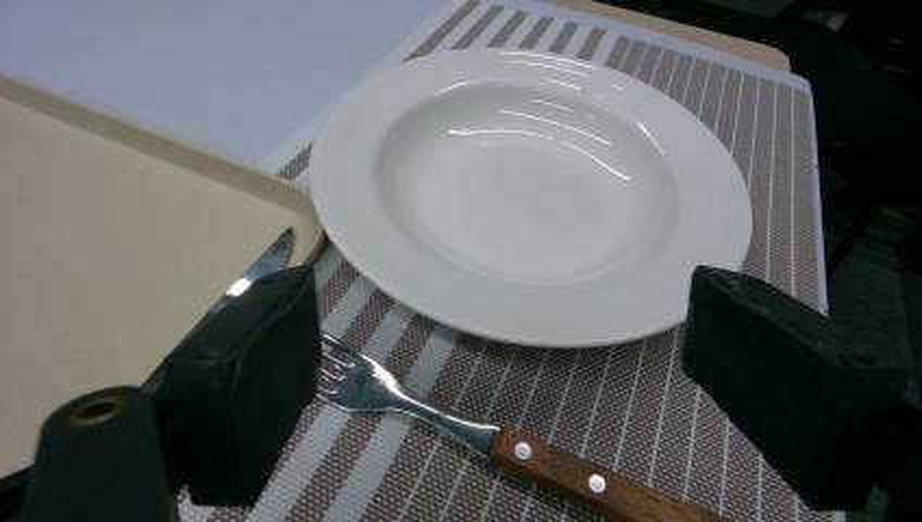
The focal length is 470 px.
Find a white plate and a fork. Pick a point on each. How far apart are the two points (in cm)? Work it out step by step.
White plate: pixel (529, 190), depth ≈ 25.8 cm
Fork: pixel (359, 388), depth ≈ 18.5 cm
Gap in the image plane ≈ 11.8 cm
Depth gap = 25.8 − 18.5 = 7.3 cm
Total distance = √(gap in the image plane² + depth gap²) = √(11.8² + 7.3²) = 13.9 cm
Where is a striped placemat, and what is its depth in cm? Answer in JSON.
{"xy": [609, 401], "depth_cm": 19.1}
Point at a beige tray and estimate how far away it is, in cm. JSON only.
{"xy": [142, 220], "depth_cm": 23.2}
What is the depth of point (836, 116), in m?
0.784
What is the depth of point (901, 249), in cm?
113.0
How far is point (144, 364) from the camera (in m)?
0.186
